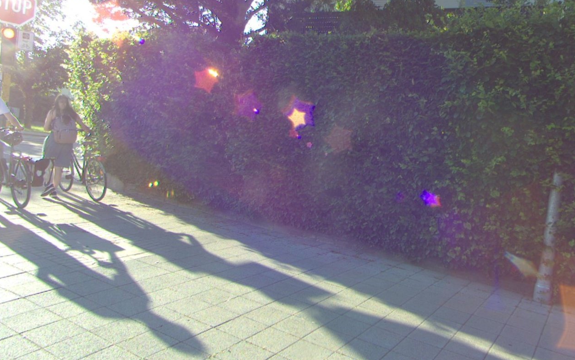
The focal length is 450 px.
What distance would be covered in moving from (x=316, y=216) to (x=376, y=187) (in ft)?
3.67

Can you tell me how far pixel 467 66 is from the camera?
498 cm

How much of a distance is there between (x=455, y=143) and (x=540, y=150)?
3.03 ft

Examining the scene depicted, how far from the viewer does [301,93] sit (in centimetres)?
643

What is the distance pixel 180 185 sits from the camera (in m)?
8.11

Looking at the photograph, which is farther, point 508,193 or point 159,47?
point 159,47

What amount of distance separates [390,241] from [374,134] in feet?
4.44

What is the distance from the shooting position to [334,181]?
6289mm

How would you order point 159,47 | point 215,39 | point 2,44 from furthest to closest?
point 2,44
point 159,47
point 215,39

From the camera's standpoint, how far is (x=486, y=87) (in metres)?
4.86

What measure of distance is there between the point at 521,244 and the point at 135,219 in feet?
17.3

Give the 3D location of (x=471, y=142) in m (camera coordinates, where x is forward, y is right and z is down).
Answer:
(5.06, 2.14, -0.42)

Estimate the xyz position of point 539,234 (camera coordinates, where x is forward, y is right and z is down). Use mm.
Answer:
(4578, 2698, 565)

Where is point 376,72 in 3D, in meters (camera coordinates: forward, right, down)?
(5.72, 1.15, -1.33)

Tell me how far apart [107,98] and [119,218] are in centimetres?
278

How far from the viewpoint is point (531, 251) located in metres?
4.74

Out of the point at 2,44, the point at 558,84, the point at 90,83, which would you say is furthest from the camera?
the point at 2,44

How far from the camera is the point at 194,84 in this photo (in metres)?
7.60

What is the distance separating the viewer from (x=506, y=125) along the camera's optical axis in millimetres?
4793

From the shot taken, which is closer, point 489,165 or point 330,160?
point 489,165

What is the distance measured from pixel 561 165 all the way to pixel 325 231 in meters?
3.20

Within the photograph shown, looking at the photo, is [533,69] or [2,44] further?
[2,44]

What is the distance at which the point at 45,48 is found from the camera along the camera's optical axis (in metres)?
35.1
